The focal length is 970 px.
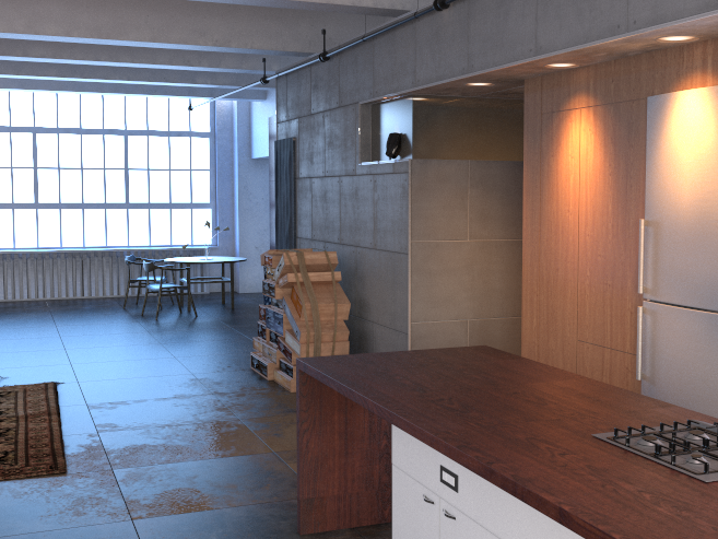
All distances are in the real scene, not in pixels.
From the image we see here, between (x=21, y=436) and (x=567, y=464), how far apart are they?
5459 mm

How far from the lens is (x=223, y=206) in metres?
18.5

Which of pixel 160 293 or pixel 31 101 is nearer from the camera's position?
pixel 160 293

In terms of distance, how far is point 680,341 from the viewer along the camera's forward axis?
5500 mm

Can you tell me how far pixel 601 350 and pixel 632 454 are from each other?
325cm

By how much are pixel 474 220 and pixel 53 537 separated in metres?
4.49

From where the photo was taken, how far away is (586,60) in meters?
6.23

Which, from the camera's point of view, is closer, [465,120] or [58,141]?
[465,120]

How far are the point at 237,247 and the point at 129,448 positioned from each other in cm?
1131

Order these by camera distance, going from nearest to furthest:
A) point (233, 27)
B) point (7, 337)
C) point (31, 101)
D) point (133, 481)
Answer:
point (133, 481), point (233, 27), point (7, 337), point (31, 101)

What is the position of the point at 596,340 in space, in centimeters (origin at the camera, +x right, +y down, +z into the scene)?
(161, 48, 645)

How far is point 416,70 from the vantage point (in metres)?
8.00

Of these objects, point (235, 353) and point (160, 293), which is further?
point (160, 293)

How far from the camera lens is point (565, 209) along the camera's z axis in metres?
6.78

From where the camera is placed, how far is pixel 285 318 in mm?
9360

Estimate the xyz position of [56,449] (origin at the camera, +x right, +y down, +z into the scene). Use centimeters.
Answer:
(-215, 129, 711)

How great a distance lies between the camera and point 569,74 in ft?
21.9

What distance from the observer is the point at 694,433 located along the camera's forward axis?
3.39 meters

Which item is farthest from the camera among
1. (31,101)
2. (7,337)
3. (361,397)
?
(31,101)

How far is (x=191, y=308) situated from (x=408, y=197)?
27.2 ft

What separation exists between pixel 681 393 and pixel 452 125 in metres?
3.78

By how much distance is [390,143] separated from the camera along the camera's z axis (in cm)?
866

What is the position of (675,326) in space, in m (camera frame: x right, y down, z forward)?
(1.85, 0.33, 5.54)
